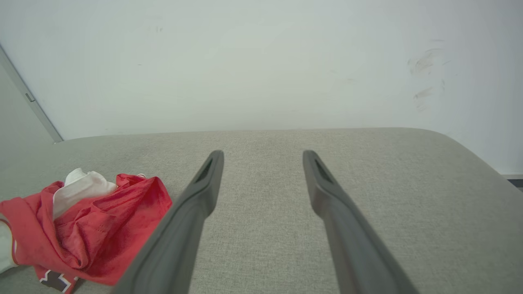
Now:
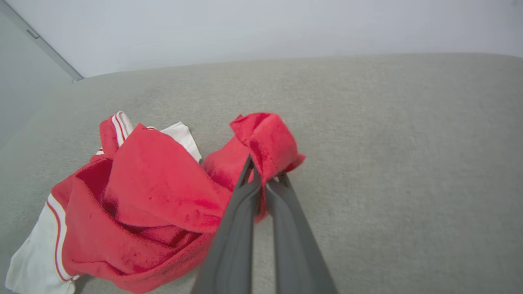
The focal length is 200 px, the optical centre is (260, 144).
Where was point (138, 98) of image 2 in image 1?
[127, 154]
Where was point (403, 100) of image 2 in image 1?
[345, 156]
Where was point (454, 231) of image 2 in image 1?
[390, 243]
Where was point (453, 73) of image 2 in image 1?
[379, 139]
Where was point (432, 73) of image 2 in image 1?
[364, 139]
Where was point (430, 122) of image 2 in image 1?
[364, 169]
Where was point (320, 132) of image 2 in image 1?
[284, 177]
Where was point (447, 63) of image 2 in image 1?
[374, 133]
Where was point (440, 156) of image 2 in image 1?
[374, 191]
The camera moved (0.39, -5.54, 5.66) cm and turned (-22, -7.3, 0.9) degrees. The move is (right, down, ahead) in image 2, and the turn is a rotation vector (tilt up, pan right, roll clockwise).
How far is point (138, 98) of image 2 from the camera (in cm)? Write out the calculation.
Same point in image 1: (127, 154)
Lens distortion: small
With the camera's turn undone = (127, 154) rotated by (22, 7.3, -0.9) degrees = (155, 79)
Parallax in y = 79 - 98 = -19 px
Pixels from centre = 79 - 144 = -65 px
Depth = (focal length * move down - pixels from centre * move ahead) / parallax = (200 * (-5.54) - (-65) * 5.66) / (-19) = (-1108 - (-367.9)) / (-19) = -740.1 / (-19) = 39.0 cm
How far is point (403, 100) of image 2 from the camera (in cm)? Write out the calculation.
Same point in image 1: (345, 156)
Lens distortion: small
With the camera's turn undone = (345, 156) rotated by (22, 7.3, -0.9) degrees = (383, 73)
Parallax in y = 73 - 100 = -27 px
Pixels from centre = 73 - 144 = -71 px
Depth = (focal length * move down - pixels from centre * move ahead) / parallax = (200 * (-5.54) - (-71) * 5.66) / (-27) = (-1108 - (-401.86)) / (-27) = -706.14 / (-27) = 26.2 cm
